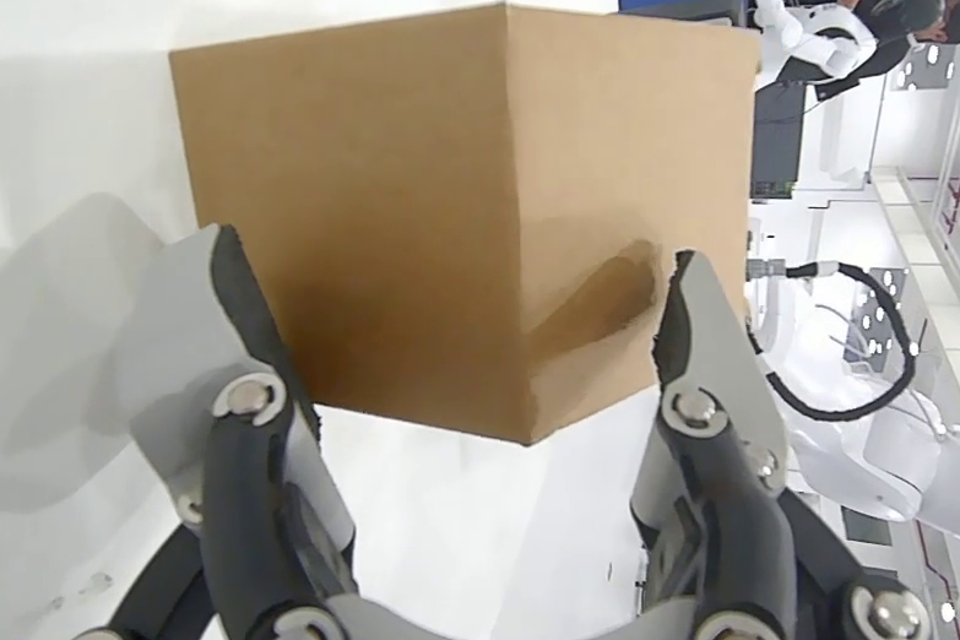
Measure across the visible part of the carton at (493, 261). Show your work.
Real span ~ 7.9 cm
Opposite edges: (457, 10), (520, 444)
Span in pixels = sqrt((520 - 457)**2 + (444 - 10)**2) = 439 px
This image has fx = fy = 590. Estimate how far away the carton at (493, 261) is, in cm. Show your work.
Depth = focal length * real span / span in pixels = 590 * 7.9 / 439 = 10.6 cm
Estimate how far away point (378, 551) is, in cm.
21.4
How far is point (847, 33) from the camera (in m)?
2.163
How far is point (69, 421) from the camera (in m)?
0.108
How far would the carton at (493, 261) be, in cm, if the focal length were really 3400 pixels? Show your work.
Depth = focal length * real span / span in pixels = 3400 * 7.9 / 439 = 61.2 cm
